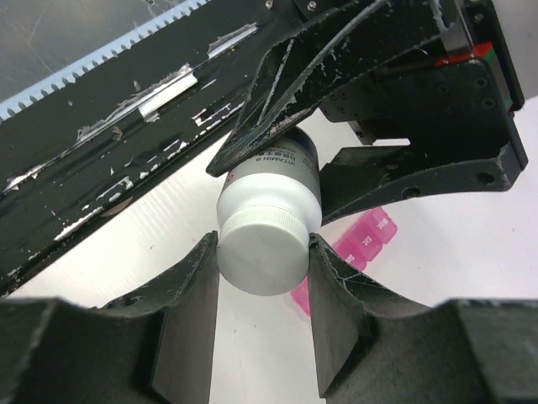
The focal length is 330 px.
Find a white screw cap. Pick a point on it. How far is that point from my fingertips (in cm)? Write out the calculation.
Where the fingertips would meet: at (264, 240), depth ~ 14.9 cm
White screw cap: at (261, 253), depth ~ 13.0 cm
Ahead = object depth - fingertip depth = 13.0 - 14.9 = -1.9 cm
Right of the fingertips ~ -0.1 cm
Down from the fingertips ~ 0.3 cm
Total distance = sqrt(ahead**2 + right**2 + down**2) = sqrt((-1.9)**2 + (-0.1)**2 + 0.3**2) = 1.9 cm
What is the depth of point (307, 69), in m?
0.133
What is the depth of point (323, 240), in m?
0.133
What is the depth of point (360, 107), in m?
0.175
